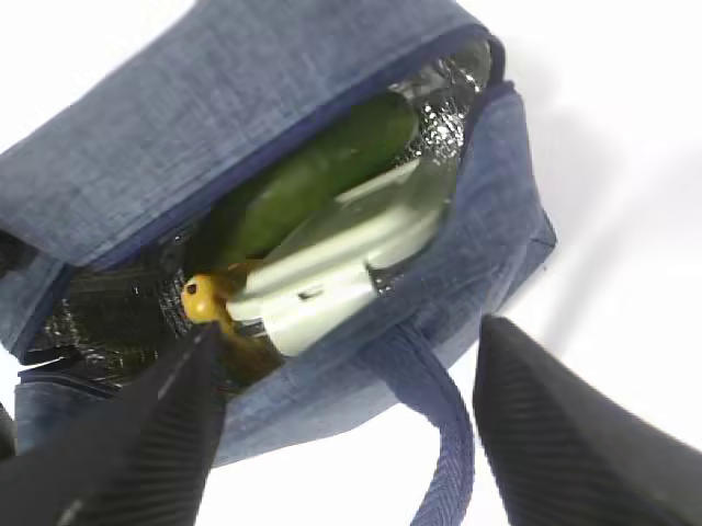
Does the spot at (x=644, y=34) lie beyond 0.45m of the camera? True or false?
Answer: false
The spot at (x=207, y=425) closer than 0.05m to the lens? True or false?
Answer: false
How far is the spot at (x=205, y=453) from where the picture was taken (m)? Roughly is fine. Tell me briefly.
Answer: Approximately 0.11m.
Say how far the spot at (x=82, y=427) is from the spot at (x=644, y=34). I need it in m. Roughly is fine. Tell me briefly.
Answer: It's about 0.35m.
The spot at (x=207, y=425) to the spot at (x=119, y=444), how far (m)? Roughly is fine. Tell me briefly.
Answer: Around 0.04m.
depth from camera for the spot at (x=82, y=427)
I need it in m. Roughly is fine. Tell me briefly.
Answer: Roughly 0.08m.
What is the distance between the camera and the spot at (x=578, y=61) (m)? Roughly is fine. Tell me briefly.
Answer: Approximately 0.33m.
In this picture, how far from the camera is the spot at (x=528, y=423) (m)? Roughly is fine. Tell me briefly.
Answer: 0.09m from the camera.
